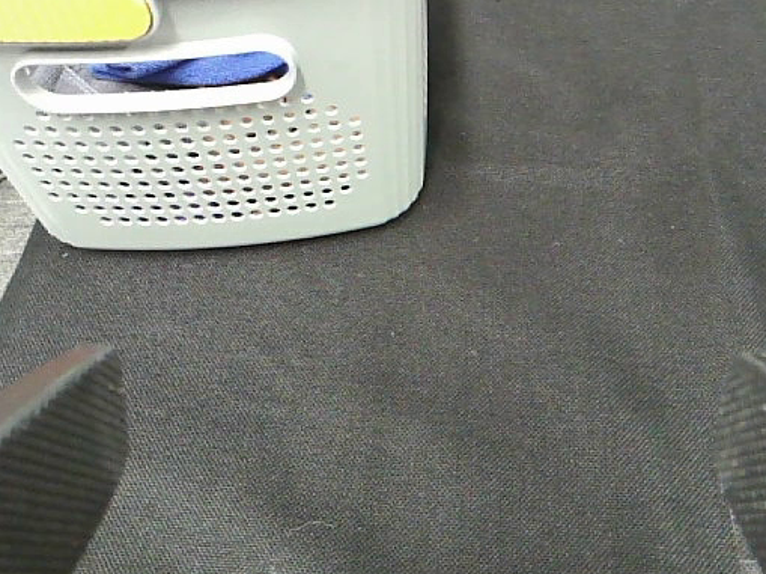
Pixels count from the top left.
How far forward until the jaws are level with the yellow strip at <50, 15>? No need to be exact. 20 centimeters.
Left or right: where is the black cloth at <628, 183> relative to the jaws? Right.
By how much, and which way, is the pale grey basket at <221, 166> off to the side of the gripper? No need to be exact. Left 10 centimeters.
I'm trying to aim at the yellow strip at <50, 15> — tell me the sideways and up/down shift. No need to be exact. Left 14 centimeters and up 4 centimeters.
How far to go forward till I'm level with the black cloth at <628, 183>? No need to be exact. 34 centimeters.
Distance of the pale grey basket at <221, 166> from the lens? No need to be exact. 39 centimeters.
